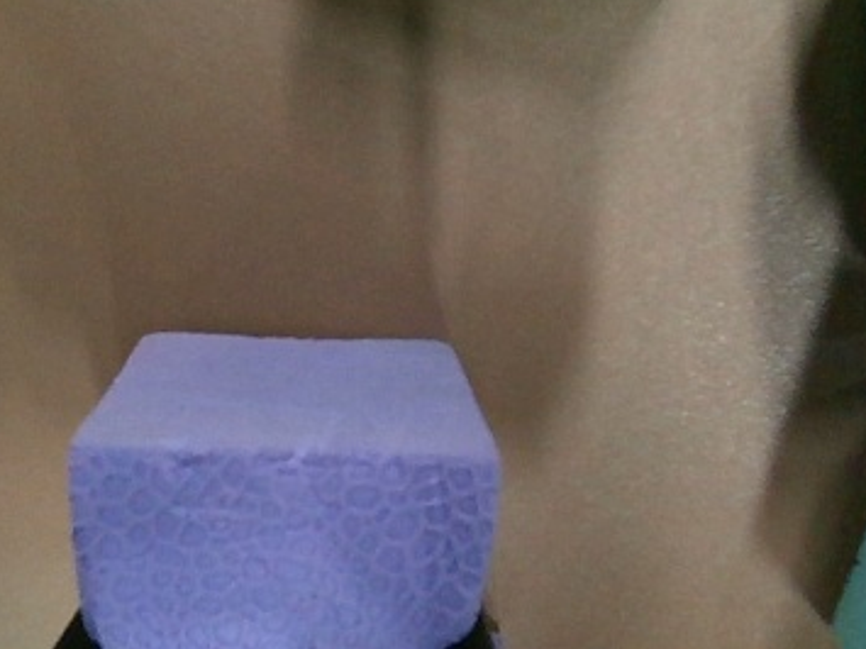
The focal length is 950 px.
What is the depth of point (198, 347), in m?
0.175
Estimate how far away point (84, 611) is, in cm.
13.2
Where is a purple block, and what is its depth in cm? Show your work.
Location: (284, 501)
Endpoints: (82, 576), (482, 589)
Apparent size = sqrt((482 - 82)^2 + (589 - 576)^2) = 400 px
Physical size ≈ 5.4 cm
Depth = focal length * physical size / apparent size = 950 * 5.4 / 400 = 12.8 cm
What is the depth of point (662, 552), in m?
0.185
